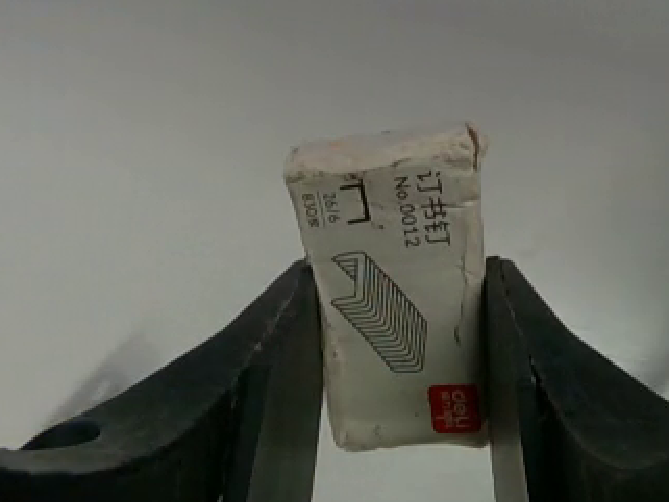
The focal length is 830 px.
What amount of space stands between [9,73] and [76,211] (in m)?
0.106

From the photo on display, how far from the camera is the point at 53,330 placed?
45.4cm

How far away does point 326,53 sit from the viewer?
0.485 meters

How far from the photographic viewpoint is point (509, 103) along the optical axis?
45.7cm

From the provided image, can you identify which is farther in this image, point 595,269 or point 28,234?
point 28,234

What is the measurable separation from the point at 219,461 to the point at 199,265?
39.0cm

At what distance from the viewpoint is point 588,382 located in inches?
3.47

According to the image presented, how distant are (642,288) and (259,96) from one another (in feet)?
0.786

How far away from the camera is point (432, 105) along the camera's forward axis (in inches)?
18.24

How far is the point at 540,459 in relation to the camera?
0.064 metres

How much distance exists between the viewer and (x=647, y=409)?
79 mm

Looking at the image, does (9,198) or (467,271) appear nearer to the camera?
(467,271)

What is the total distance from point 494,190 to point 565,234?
0.045 metres

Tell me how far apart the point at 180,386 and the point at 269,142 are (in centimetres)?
38.5

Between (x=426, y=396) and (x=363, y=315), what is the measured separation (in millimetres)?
18

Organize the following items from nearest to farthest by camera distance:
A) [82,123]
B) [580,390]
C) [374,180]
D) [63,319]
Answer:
[580,390] → [374,180] → [63,319] → [82,123]

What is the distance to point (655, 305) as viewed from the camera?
409 millimetres

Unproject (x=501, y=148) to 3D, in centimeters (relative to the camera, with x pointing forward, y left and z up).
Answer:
(44.9, -9.3, 5.7)

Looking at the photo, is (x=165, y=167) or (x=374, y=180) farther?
(x=165, y=167)

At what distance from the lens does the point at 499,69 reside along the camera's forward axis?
46.5 cm

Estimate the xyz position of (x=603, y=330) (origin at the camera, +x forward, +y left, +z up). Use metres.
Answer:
(0.409, -0.136, -0.040)

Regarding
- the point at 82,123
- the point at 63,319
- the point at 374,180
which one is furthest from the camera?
the point at 82,123

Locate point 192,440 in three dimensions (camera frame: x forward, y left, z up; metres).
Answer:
(0.076, 0.012, -0.016)
